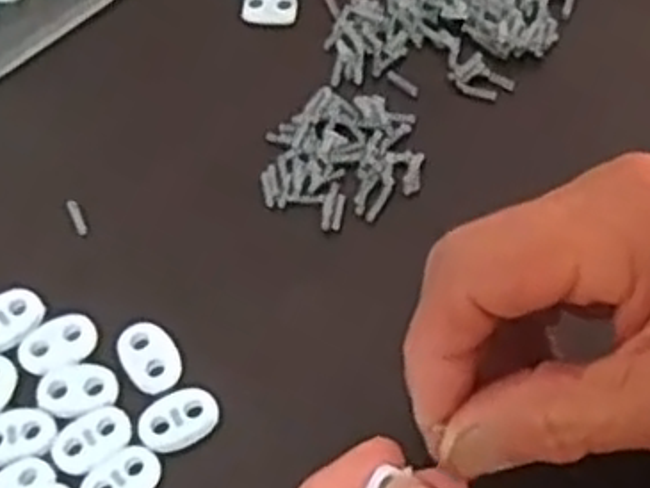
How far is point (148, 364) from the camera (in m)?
0.31
